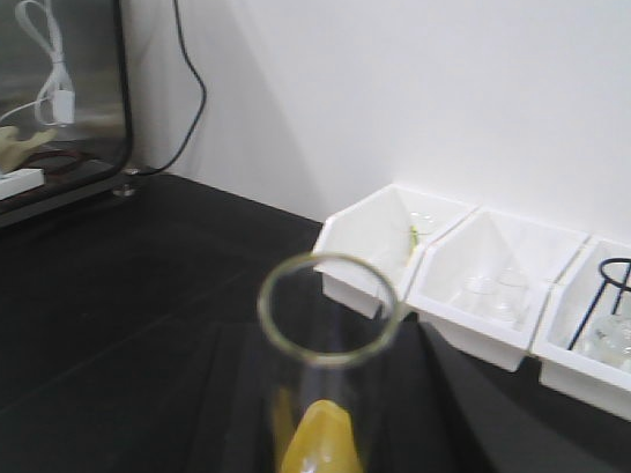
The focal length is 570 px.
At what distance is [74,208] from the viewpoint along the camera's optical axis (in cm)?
111.8

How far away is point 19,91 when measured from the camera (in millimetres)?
972

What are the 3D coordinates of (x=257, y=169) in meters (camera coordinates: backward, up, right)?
(-1.139, 0.135, -0.117)

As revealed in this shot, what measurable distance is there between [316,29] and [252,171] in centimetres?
32.2

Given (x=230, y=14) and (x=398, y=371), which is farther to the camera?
(x=230, y=14)

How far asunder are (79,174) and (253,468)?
44.82 inches

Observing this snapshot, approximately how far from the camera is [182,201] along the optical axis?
3.803 ft

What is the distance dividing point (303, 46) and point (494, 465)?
97.0 cm

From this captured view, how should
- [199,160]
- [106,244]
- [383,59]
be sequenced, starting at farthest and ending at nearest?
1. [199,160]
2. [106,244]
3. [383,59]

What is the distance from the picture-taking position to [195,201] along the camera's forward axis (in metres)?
1.161

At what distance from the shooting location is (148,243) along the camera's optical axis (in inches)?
39.09

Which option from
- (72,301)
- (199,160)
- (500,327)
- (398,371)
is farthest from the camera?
(199,160)

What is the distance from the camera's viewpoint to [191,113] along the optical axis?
1.193 m

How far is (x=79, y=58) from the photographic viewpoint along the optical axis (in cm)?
101.6

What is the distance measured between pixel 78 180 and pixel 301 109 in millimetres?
448

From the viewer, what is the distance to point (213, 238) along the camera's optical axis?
1.012 metres

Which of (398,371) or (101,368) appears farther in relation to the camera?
(101,368)

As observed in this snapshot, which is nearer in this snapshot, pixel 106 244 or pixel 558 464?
pixel 558 464

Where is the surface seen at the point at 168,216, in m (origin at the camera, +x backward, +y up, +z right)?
(-1.094, 0.038, -0.281)

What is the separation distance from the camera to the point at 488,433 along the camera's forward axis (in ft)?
0.250

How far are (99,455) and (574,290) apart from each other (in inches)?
21.85

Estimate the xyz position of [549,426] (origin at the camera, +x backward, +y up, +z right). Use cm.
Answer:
(-62.5, -20.2, 25.0)

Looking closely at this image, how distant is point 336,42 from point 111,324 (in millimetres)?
557
